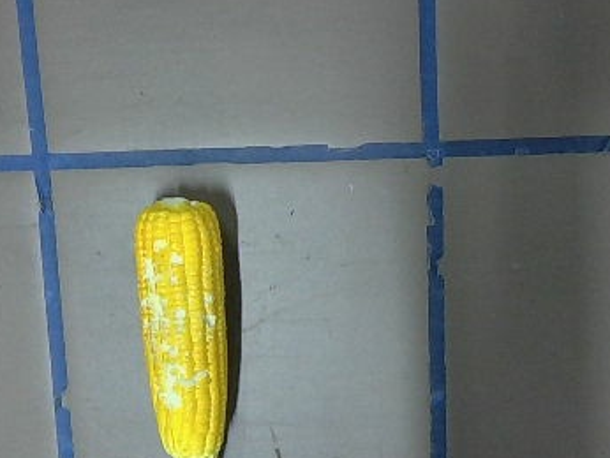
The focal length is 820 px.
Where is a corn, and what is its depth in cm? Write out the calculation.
Pixel: (178, 265)
Endpoints: (146, 349), (227, 343)
Span in pixels = sqrt((227 - 146)^2 + (349 - 343)^2) = 81 px
True span: about 4.6 cm
Distance from the camera = focal length * true span / span in pixels = 820 * 4.6 / 81 = 46.6 cm
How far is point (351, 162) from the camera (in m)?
0.487
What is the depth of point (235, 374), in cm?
51.1
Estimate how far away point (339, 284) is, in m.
0.499
